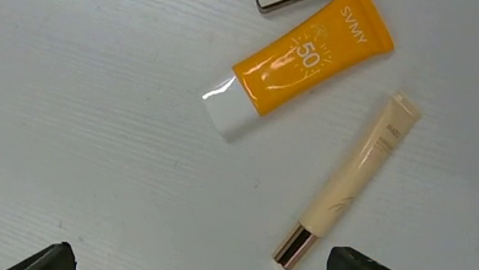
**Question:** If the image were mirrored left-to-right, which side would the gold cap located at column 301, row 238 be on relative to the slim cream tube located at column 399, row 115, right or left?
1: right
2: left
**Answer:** 1

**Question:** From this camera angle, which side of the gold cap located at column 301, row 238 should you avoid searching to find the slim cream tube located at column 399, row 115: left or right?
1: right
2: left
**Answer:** 2

